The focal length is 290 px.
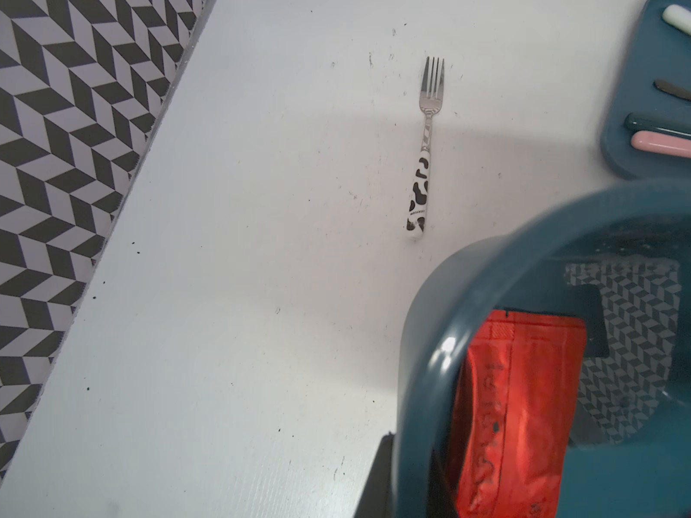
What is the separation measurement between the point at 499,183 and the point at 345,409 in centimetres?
25.1

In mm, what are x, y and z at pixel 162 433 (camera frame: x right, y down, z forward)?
(-161, 147, 278)

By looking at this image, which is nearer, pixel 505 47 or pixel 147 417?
pixel 147 417

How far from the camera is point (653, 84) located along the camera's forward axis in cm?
27.3

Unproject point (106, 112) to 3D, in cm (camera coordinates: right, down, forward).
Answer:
(-24.4, -14.1, 35.2)

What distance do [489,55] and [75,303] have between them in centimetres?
50.6

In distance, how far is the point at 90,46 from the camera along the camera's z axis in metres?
0.337

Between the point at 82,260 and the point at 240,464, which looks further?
the point at 82,260

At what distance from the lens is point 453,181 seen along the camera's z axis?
0.285 meters

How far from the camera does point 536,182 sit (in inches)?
10.57

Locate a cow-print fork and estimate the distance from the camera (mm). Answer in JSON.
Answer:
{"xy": [421, 186], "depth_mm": 282}

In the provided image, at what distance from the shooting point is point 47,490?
286 mm

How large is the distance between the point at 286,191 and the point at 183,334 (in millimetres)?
165

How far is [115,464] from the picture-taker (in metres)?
0.280

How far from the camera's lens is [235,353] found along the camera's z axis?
0.929 ft

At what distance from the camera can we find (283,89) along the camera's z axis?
36.0 cm

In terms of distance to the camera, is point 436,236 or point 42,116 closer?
point 436,236

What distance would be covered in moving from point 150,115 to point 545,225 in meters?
0.442
